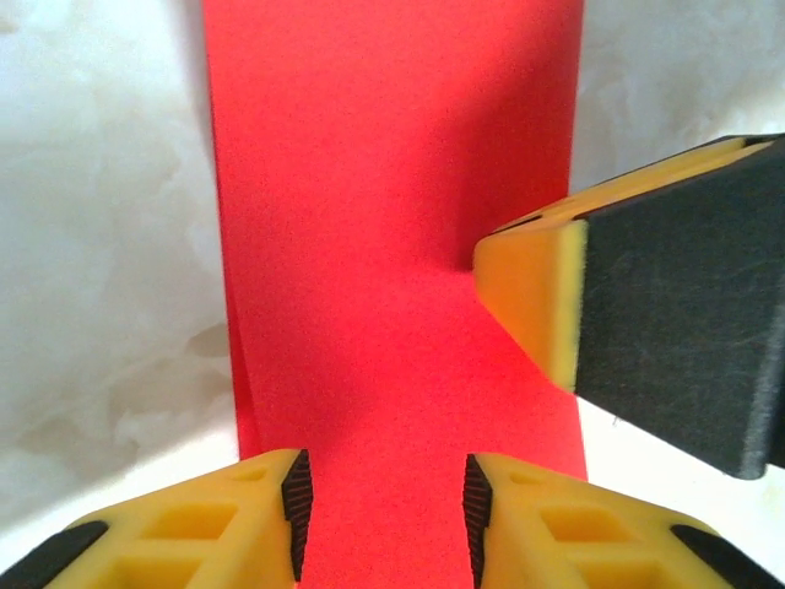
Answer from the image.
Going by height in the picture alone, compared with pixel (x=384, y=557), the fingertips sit higher.
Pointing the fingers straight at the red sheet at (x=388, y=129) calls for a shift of 0 cm to the left and 6 cm up.
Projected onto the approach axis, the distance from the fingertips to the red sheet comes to 6 cm.
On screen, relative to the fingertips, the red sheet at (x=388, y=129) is higher.
